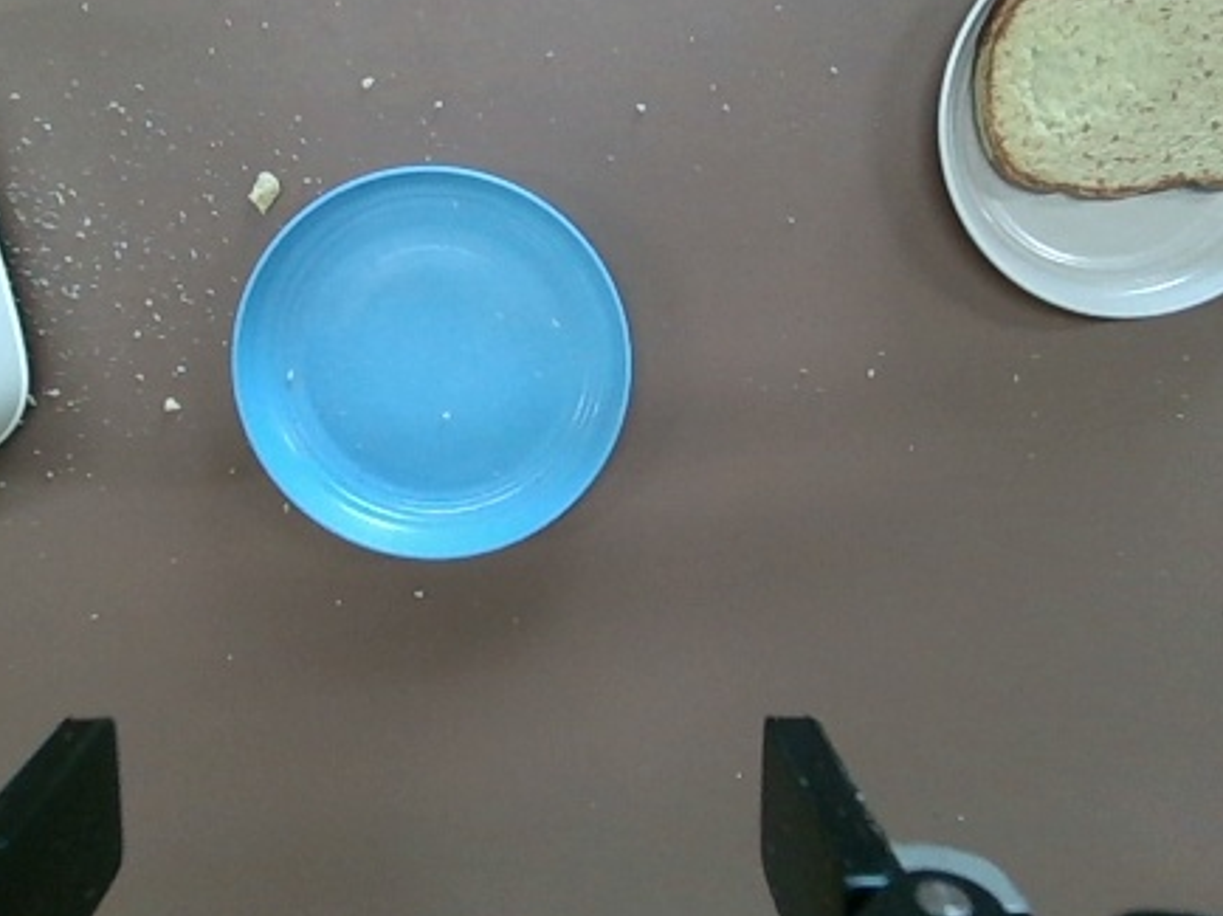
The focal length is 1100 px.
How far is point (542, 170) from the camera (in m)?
0.553
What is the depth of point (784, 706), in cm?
59.4
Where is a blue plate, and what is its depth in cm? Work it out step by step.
Location: (432, 331)
Endpoints: (232, 362), (629, 362)
Apparent span = 629 - 232 = 397 px
True span: about 19.8 cm
Distance from the camera = focal length * true span / apparent span = 1100 * 19.8 / 397 = 54.9 cm
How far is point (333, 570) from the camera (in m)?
0.584
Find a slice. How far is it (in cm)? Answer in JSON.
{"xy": [1128, 77], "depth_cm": 51.7}
